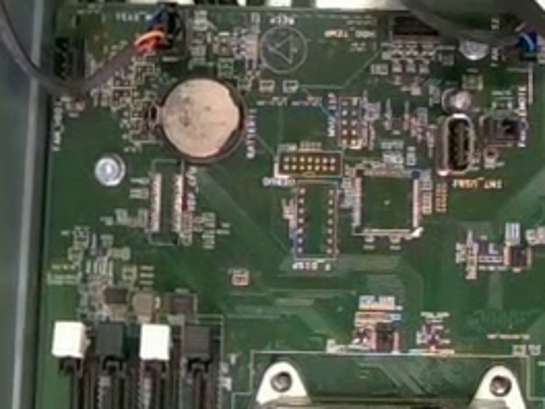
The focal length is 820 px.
Query: Not the pixel distance, the real one: how far is the point at (178, 244) from the point at (13, 205) (cm)? Format: JSON
Result: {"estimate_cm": 4}
Query: Tell me the distance between the camera and the point at (46, 54). Use cm. Format: JSON
Result: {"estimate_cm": 22}
Query: how far away is the point at (469, 385) from the point at (116, 304)
Use cm. Format: JSON
Result: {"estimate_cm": 9}
Query: Please report the distance between the lens and the point at (490, 244). Use cm. Format: JSON
Result: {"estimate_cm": 21}
